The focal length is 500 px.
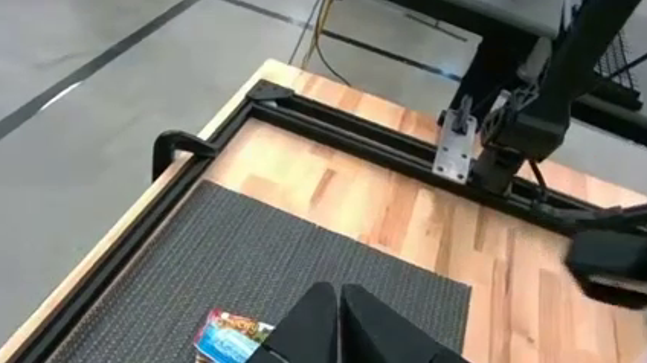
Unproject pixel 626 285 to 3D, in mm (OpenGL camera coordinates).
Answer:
(171, -60, -286)

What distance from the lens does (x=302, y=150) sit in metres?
0.717

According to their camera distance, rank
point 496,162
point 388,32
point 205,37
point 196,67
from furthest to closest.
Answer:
1. point 388,32
2. point 205,37
3. point 196,67
4. point 496,162

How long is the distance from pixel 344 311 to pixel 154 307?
0.432m

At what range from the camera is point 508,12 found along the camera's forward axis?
909mm

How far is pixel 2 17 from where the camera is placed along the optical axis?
7.733 ft

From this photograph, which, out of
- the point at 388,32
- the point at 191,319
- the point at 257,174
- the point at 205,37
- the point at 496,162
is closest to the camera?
the point at 191,319

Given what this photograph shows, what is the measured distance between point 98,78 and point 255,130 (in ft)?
5.703

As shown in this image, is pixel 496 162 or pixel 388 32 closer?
pixel 496 162

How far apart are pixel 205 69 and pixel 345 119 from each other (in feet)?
5.881

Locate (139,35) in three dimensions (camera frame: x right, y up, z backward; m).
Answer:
(-0.936, 0.738, -2.505)

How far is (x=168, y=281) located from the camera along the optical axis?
50.1 centimetres

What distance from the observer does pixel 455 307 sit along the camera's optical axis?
1.857 feet

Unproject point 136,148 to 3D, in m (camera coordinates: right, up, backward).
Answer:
(-0.720, 0.126, -1.871)

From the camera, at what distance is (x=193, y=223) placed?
56.7 centimetres

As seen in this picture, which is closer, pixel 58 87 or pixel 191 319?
pixel 191 319

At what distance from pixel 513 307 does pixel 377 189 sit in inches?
8.98

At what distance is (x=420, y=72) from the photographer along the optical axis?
288.0 cm

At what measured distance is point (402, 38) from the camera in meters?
3.167

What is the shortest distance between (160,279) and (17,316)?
3.408ft

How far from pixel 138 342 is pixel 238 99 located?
0.413m

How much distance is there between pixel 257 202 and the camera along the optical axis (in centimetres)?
61.8

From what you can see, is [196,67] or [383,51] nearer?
[196,67]
